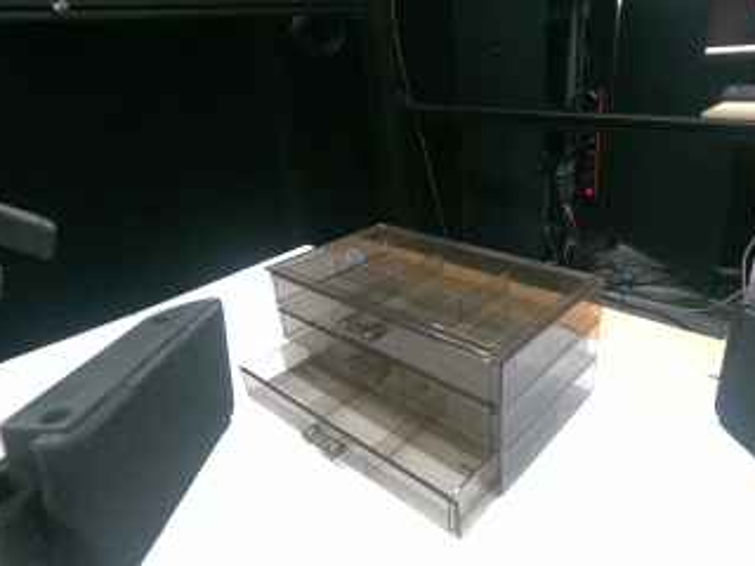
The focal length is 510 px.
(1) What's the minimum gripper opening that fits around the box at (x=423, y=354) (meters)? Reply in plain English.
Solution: The true width of the box at (x=423, y=354) is 0.254 metres.
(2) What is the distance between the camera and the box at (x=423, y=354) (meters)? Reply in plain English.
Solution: By my estimate, the box at (x=423, y=354) is 0.326 metres from the camera.
